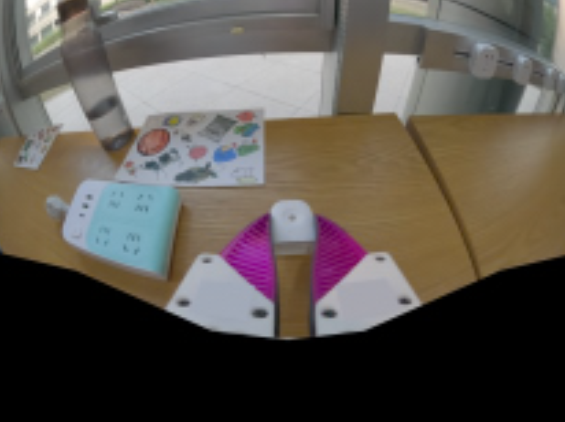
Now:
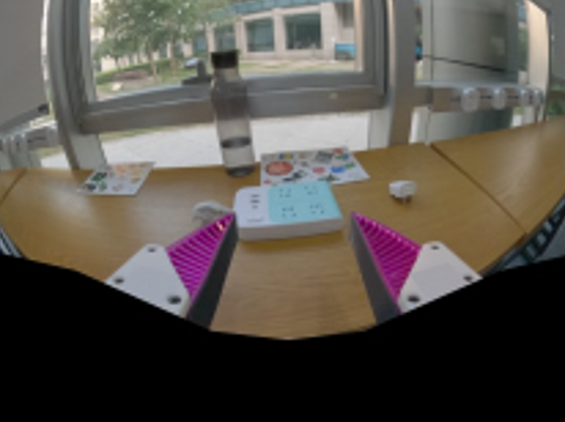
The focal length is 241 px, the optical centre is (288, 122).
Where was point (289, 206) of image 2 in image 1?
[108, 226]
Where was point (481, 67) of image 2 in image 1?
[499, 21]
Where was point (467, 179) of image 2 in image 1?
[451, 215]
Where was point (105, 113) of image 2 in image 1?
[30, 77]
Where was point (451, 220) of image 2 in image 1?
hidden
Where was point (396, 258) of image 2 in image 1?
on the gripper
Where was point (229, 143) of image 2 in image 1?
[87, 112]
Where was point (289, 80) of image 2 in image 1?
[179, 10]
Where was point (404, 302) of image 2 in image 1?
on the gripper
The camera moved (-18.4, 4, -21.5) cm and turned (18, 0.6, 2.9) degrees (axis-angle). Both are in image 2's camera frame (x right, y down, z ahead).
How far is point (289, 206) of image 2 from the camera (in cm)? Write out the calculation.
Same point in image 1: (108, 226)
Lens distortion: too large to triangulate
Estimated depth ≈ 34.7 cm
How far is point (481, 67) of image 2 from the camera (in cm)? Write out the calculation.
Same point in image 1: (499, 21)
Lens distortion: too large to triangulate
Estimated depth ≈ 99.4 cm
